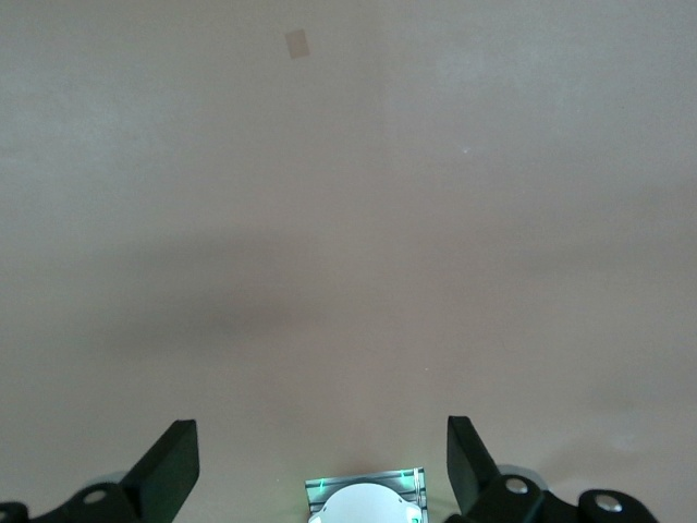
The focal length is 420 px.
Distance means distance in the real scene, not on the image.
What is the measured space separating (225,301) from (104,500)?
511 millimetres

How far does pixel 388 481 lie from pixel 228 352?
1.127 feet

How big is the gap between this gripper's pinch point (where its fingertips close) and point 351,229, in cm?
42.4

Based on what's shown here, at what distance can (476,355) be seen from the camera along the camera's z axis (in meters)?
0.633

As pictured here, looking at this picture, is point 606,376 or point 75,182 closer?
point 75,182

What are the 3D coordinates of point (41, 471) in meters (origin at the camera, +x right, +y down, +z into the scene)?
(-0.501, 0.331, 0.677)

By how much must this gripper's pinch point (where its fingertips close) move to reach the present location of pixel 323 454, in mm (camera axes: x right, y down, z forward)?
(-35, 243, 516)

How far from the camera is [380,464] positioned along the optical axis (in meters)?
0.689

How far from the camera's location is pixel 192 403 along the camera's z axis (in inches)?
25.48

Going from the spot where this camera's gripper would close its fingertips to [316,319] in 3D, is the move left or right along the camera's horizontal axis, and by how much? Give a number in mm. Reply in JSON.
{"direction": "left", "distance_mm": 41}

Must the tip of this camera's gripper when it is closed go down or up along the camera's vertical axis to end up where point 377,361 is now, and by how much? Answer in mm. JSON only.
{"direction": "down", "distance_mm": 80}

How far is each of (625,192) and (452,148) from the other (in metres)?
0.247

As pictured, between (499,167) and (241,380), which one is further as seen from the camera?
(241,380)

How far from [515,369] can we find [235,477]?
19.01 inches

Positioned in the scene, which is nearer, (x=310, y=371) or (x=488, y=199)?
(x=488, y=199)

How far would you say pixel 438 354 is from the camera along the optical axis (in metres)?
0.631

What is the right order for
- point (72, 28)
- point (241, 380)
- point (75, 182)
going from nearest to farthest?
point (72, 28) < point (75, 182) < point (241, 380)

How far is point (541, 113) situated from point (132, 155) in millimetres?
527

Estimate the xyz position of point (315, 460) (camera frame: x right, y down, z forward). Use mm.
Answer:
(-59, 315, 683)

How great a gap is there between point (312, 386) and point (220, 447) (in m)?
0.186

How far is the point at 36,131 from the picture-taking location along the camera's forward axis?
528 millimetres

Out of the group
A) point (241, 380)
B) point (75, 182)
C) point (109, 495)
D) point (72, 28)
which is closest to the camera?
point (109, 495)

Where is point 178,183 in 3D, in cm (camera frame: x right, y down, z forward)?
(-22.8, -10.8, 55.1)

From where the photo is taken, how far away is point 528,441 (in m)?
0.681

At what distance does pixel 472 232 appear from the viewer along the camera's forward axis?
0.578 metres

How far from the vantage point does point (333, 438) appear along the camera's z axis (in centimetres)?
67.2

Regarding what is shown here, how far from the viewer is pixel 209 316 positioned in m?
0.606
